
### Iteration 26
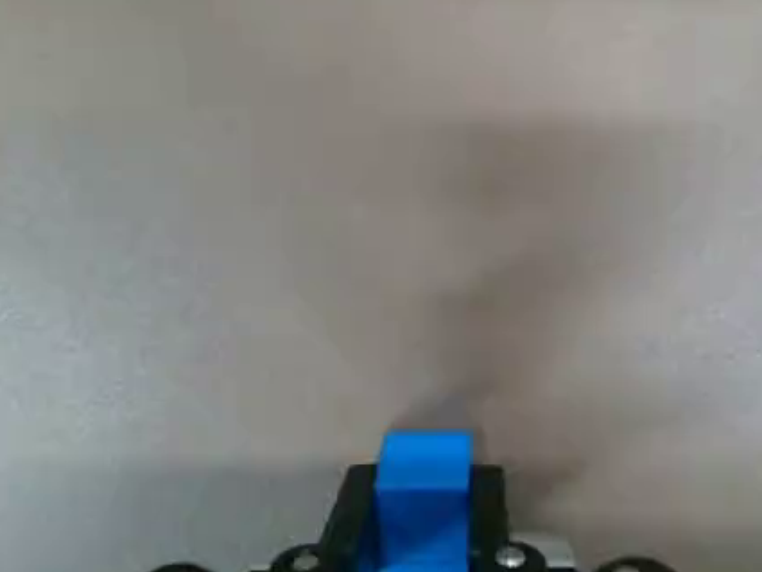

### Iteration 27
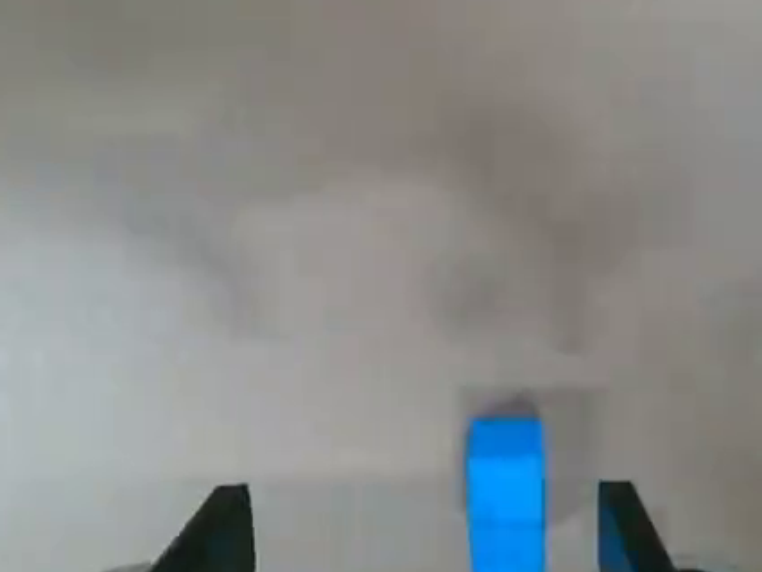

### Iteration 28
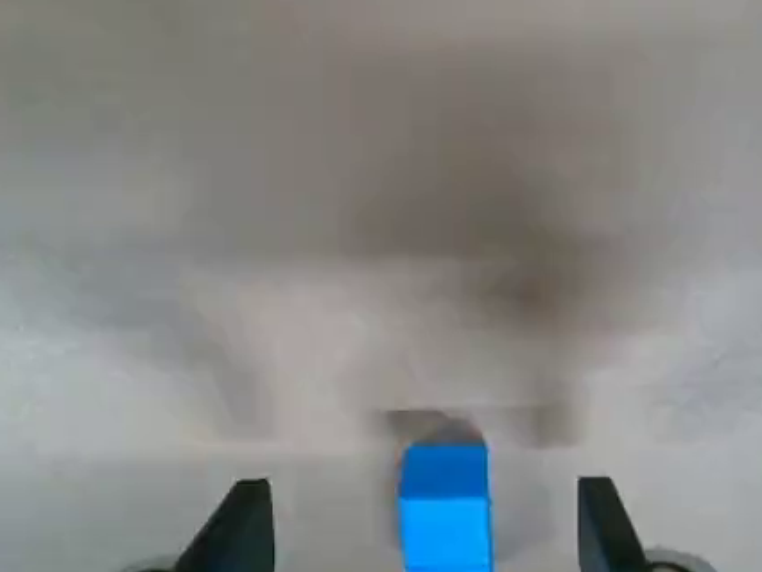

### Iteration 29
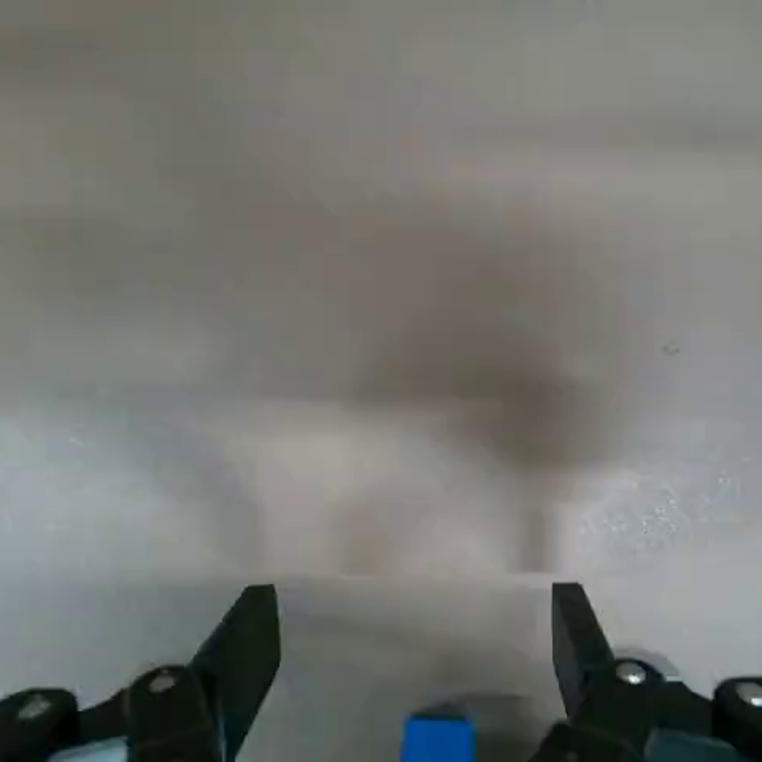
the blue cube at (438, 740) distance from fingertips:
4.4 cm
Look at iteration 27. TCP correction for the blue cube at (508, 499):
1.8 cm right / 0.7 cm down
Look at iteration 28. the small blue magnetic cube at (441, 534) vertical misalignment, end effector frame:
0.5 cm down
